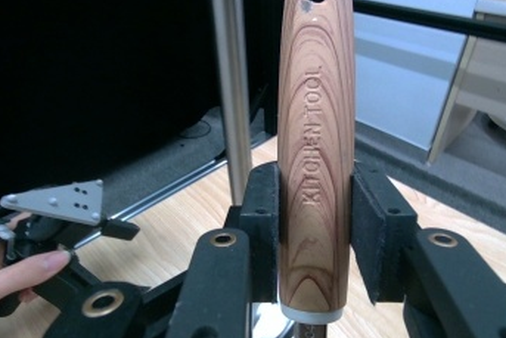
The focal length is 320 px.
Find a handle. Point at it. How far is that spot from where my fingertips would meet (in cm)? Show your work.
Where the fingertips would meet: at (310, 186), depth ≈ 11.2 cm
Handle: at (314, 124), depth ≈ 9.2 cm
Ahead = object depth − fingertip depth = 9.2 − 11.2 = -2.0 cm
Right of the fingertips ≈ 0.0 cm
Down from the fingertips ≈ -1.9 cm
Total distance = √(ahead² + right² + down²) = √((-2.0)² + 0.0² + (-1.9)²) = 2.8 cm
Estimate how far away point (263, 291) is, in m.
0.079
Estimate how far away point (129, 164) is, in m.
1.563
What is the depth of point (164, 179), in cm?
148.3
